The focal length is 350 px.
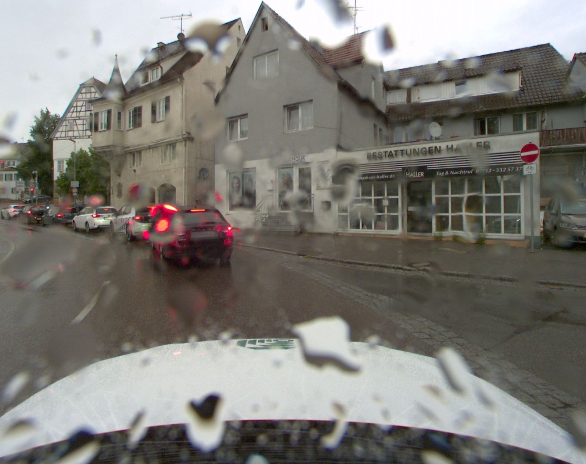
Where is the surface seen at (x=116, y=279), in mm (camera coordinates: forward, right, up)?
(7261, -3789, -985)

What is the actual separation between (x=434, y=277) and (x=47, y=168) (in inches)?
3018

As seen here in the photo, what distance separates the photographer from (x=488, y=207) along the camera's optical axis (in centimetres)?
1337

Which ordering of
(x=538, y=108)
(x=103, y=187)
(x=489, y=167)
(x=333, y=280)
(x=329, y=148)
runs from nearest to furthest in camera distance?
(x=333, y=280) → (x=489, y=167) → (x=329, y=148) → (x=538, y=108) → (x=103, y=187)

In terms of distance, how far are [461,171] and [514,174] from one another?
5.42 feet

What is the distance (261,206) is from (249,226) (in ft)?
4.75

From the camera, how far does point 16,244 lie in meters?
13.7

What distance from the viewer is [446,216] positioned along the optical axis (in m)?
13.7

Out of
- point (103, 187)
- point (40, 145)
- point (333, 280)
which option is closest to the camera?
point (333, 280)

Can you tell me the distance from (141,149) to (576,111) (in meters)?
26.6

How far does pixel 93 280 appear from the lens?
700cm

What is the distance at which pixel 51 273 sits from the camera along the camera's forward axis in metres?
7.77

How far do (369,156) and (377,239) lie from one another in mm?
3558

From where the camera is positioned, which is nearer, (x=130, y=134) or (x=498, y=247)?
(x=498, y=247)

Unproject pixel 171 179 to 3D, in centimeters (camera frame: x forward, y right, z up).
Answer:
(2229, -809, 344)

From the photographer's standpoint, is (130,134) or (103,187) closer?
(130,134)

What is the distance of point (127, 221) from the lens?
14.2 meters

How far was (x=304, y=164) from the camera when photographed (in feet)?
55.4

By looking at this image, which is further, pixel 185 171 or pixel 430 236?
pixel 185 171

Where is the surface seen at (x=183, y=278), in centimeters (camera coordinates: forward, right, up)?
(798, -256, -104)

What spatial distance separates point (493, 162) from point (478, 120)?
36.3ft

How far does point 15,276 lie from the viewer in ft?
24.5

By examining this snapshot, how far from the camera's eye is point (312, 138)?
1639cm
